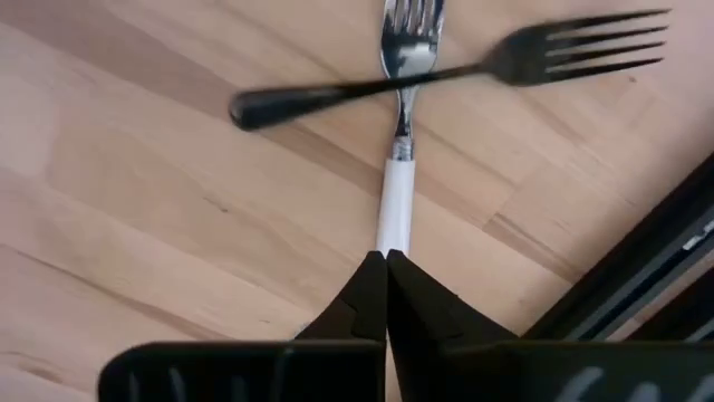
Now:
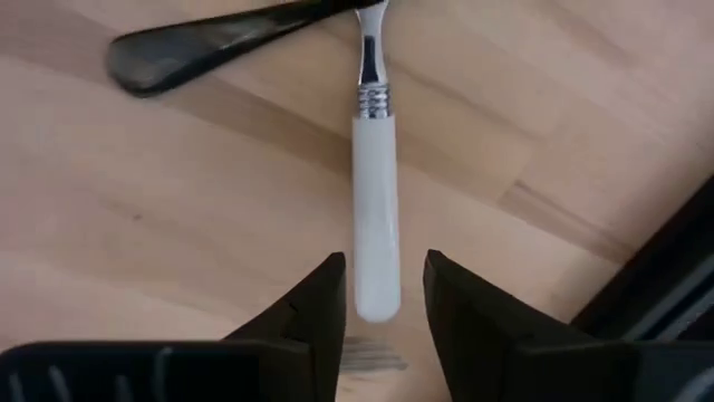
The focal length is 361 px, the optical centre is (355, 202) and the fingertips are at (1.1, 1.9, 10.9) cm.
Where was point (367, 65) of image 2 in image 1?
[400, 125]
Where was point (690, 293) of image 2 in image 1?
[618, 306]
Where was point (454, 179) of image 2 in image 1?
[453, 207]
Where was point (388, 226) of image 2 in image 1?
[402, 234]
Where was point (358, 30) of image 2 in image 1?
[397, 103]
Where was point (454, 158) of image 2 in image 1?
[455, 192]
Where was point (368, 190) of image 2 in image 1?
[392, 208]
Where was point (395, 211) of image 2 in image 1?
[408, 225]
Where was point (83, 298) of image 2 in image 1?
[170, 264]
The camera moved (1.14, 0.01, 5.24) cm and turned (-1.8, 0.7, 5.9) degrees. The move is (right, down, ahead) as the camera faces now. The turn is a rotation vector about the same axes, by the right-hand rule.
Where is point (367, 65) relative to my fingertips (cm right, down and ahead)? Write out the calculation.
In image 1: (400, 125)
Lens distortion: small
Without the rotation = (400, 125) rotated by (1.8, -0.7, -5.9) degrees = (387, 109)
Parallax in y = 109 - 65 = 44 px
Pixels from centre = 109 - 202 = -93 px
Depth = (focal length * move down - pixels from centre * move ahead) / parallax = (361 * 0.01 - (-93) * 5.24) / 44 = (3.61 - (-487.32)) / 44 = 490.93 / 44 = 11.2 cm
Right of the camera = (x - centre x) * depth / focal length = (367 - 355) * 11.2 / 361 = 0.4 cm
Down from the camera = (y - centre y) * depth / focal length = (65 - 202) * 11.2 / 361 = -4.3 cm
Offset = (right, down, depth) - fingertips = (0.4, -4.3, 11.2) - (1.1, 1.9, 10.9) = (-0.7, -6.2, 0.3) cm
If I closed now, would that point be between the fingertips? no
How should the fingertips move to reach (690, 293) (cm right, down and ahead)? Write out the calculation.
In image 1: (618, 306)
Lens distortion: small
Without the rotation = (618, 306) rotated by (1.8, -0.7, -5.9) degrees = (618, 266)
Parallax in x = 618 - 690 = -72 px
Pixels from centre = 618 - 355 = 263 px
Depth = (focal length * move right - pixels from centre * move ahead) / parallax = (361 * 1.14 - 263 * 5.24) / (-72) = (411.54 - 1378.12) / (-72) = -966.58 / (-72) = 13.4 cm
Right of the camera ~ 12.6 cm
Down from the camera ~ 3.4 cm
Offset = (right, down, depth) - fingertips = (12.6, 3.4, 13.4) - (1.1, 1.9, 10.9) = (11.5, 1.5, 2.5) cm
If I closed now, would that point be between the fingertips? no
